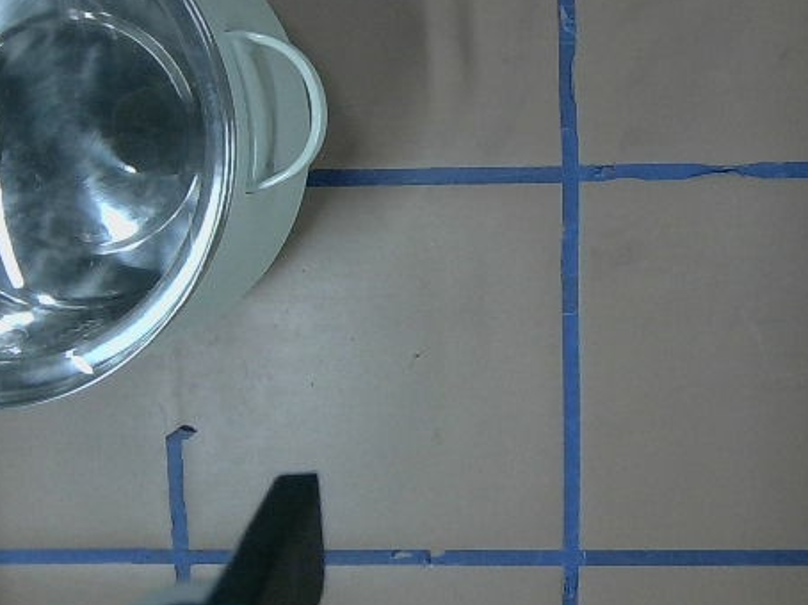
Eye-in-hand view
Looking at the image, how far left or right of the fingertips is the lid @ column 84, row 130? Tell me briefly.
Answer:
I'd say 242 millimetres left.
How far does the arm still need to advance before the fingertips are even with the lid @ column 84, row 130? Tell me briefly.
Answer:
297 millimetres or so.
